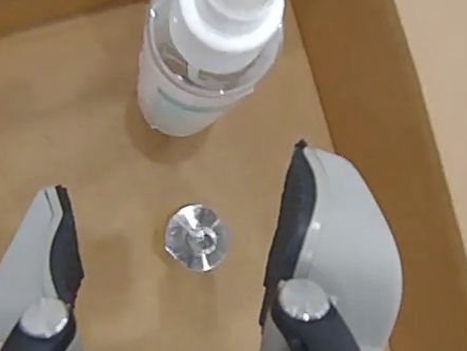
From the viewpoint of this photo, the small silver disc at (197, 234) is 23 centimetres away.
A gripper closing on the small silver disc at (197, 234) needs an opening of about 3 centimetres.
